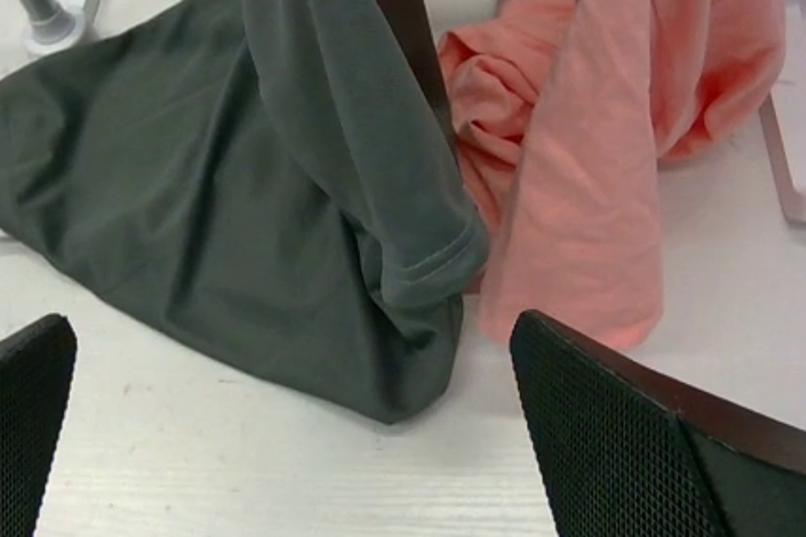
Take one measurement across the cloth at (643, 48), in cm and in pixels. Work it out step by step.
Actual size ≈ 17.5 cm
Opposite edges: (456, 30), (780, 62)
Apparent size = √((780 − 456)² + (62 − 30)²) = 326 px
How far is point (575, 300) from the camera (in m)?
0.31
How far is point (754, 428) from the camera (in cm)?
9.2
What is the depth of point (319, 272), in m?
0.45
